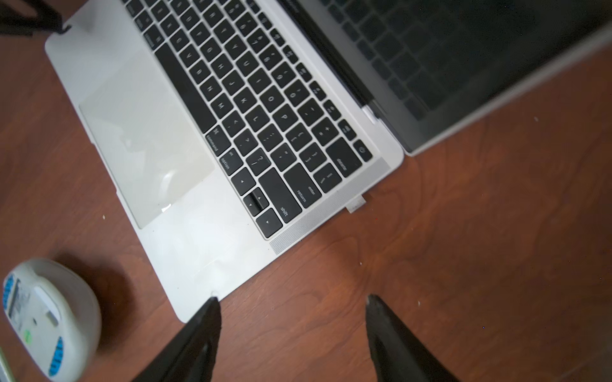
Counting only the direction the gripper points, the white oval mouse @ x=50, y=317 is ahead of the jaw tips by 4.2cm.
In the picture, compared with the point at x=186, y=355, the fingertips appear higher.
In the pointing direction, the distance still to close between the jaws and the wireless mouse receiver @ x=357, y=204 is 8.0cm.
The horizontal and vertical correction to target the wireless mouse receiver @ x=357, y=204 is 4.6cm right and 0.3cm up.
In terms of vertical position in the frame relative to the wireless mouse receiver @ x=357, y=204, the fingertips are further down.
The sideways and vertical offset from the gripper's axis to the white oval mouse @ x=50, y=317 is 19.1cm left and 7.0cm down.
